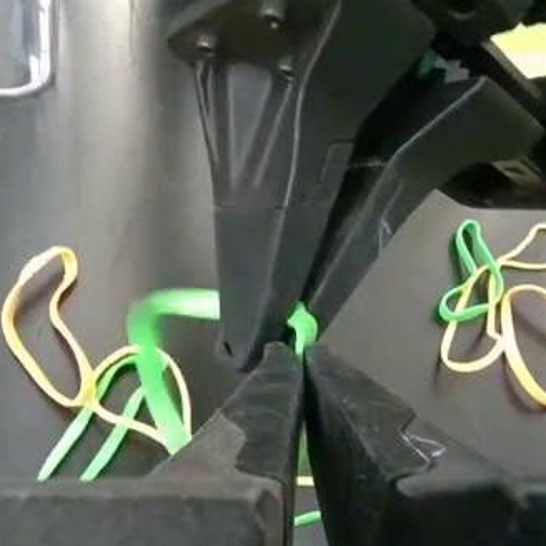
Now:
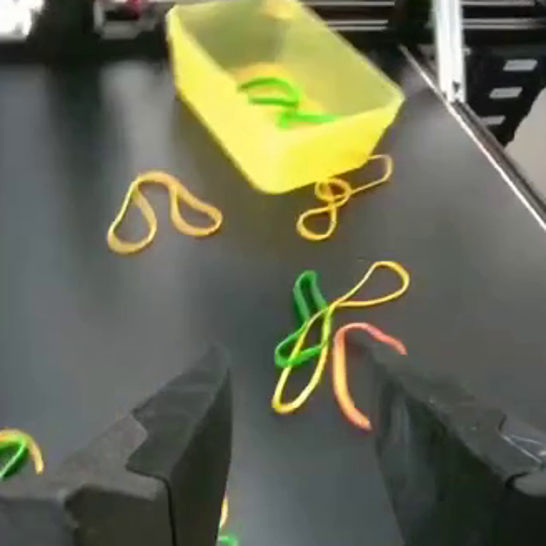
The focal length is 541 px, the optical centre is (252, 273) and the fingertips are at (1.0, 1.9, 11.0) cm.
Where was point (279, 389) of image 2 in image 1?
[446, 344]
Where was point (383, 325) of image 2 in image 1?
out of view
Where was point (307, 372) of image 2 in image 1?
[472, 330]
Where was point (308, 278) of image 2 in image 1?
[471, 228]
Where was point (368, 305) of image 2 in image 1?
[532, 269]
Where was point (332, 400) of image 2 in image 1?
[503, 366]
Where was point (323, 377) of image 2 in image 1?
[492, 339]
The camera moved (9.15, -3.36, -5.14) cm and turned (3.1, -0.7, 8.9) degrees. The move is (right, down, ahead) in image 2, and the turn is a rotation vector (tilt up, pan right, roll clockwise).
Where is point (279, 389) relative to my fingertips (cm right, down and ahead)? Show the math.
Same point in image 1: (446, 344)
Lens distortion: small
Corrected for the turn = (446, 344) rotated by (-3.1, 0.7, -8.9) degrees = (466, 342)
Shift in x = 466 - 279 = 187 px
Pixels from centre = 466 - 252 = 214 px
Depth = (focal length × move right - pixels from centre × move ahead) / shift = (541 × 9.15 - 214 × (-5.14)) / 187 = (4950.15 - (-1099.96)) / 187 = 6050.11 / 187 = 32.4 cm
Right of the camera = (x - centre x) × depth / focal length = (279 - 252) × 32.4 / 541 = 1.6 cm
Down from the camera = (y - centre y) × depth / focal length = (389 - 273) × 32.4 / 541 = 6.9 cm
From the fingertips = (right, down, depth) - fingertips = (1.6, 6.9, 32.4) - (1.0, 1.9, 11.0) = (0.6, 5.0, 21.4) cm
Between the fingers? no
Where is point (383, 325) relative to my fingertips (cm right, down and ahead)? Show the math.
Same point in image 1: out of view, so can't triangulate
Estimated depth ≈ 36.2 cm
Right of the camera = (x - centre x) × depth / focal length = (383 - 252) × 36.2 / 541 = 8.8 cm
Down from the camera = (y - centre y) × depth / focal length = (325 - 273) × 36.2 / 541 = 3.5 cm
From the fingertips = (right, down, depth) - fingertips = (8.8, 3.5, 36.2) - (1.0, 1.9, 11.0) = (7.8, 1.6, 25.2) cm
Between the fingers? no
